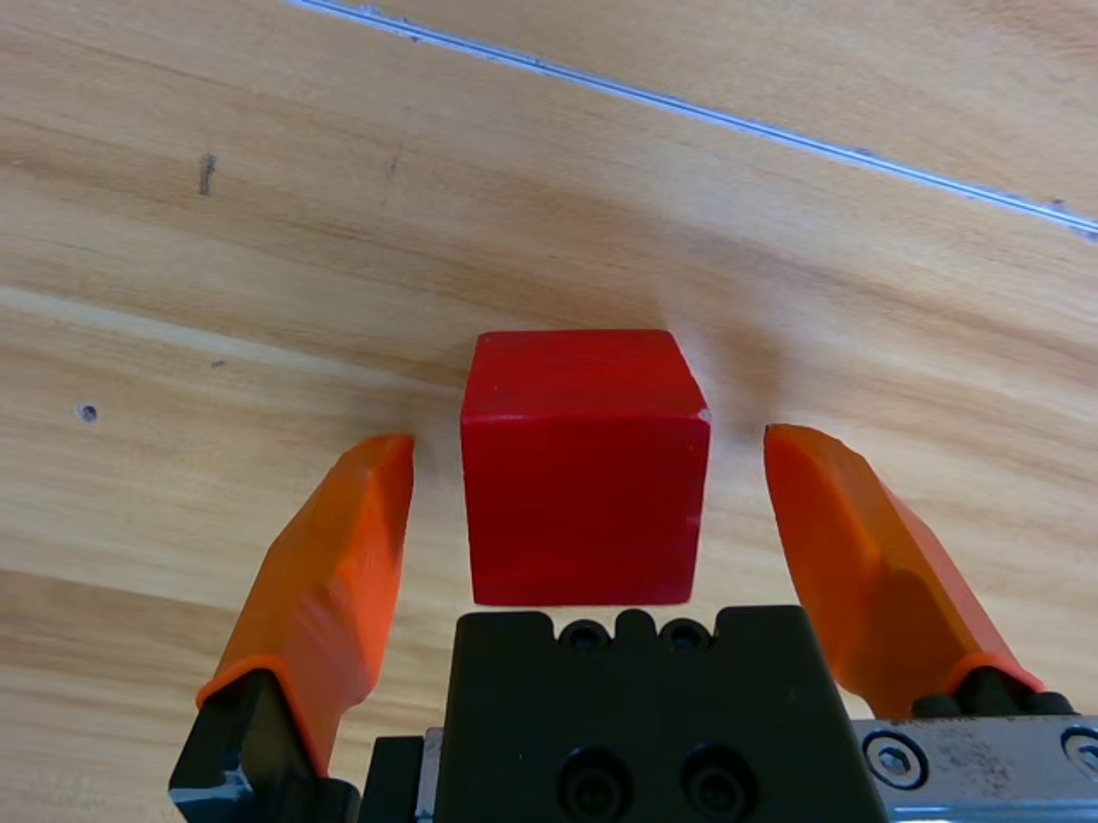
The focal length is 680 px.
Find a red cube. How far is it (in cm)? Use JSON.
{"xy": [585, 424], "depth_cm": 10.6}
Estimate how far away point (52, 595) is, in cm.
17.4
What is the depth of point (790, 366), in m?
0.146
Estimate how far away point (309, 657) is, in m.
0.090
